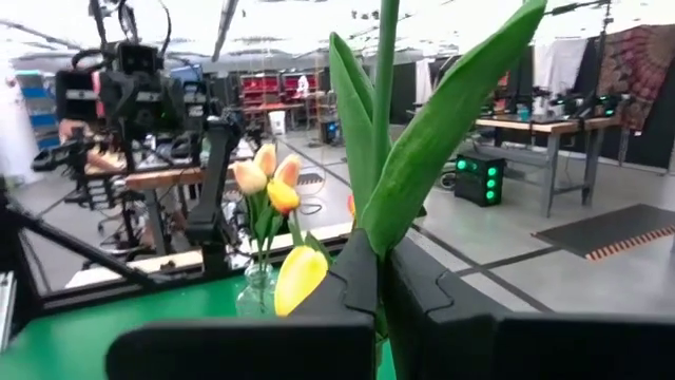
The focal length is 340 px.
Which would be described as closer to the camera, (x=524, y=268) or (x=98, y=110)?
(x=98, y=110)

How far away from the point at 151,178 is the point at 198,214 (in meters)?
1.40

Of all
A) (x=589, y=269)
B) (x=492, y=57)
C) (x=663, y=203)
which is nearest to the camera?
(x=492, y=57)

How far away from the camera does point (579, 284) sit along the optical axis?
205.6 cm

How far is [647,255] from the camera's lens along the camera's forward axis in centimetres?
230.0

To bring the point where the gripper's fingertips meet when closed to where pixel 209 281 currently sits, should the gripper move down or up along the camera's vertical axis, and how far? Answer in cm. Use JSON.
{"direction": "down", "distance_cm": 19.5}

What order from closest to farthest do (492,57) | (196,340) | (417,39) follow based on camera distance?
(196,340) → (492,57) → (417,39)

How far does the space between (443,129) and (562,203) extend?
3.88m

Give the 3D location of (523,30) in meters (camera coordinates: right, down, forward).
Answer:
(0.040, -0.034, 0.073)

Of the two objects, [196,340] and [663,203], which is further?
[663,203]

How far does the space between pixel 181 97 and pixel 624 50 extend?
5.06 m

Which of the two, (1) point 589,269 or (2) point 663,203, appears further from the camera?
(2) point 663,203

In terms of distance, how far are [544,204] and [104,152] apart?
3461mm

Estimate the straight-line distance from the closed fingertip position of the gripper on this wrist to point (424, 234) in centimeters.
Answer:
285.5

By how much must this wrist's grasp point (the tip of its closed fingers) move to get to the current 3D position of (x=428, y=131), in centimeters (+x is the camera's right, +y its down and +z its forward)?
(1.2, -3.2, -2.6)

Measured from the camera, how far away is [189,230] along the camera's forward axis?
727 millimetres

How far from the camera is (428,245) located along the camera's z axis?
265.4 centimetres

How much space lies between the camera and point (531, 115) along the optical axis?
3292mm

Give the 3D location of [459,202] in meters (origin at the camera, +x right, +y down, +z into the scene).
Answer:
(1.275, 0.147, 3.540)

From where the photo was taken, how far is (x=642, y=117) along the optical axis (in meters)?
3.92

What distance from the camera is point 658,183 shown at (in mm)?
3603

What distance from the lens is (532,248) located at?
2499mm

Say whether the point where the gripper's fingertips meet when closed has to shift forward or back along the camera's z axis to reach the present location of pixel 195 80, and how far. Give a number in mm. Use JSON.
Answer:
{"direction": "forward", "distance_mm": 402}

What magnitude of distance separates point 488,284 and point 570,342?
2.34 metres

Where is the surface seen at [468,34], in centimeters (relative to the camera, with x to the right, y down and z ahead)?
(185.1, -214.1, 474.8)

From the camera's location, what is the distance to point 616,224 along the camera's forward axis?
277.4 cm

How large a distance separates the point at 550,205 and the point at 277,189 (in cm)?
326.8
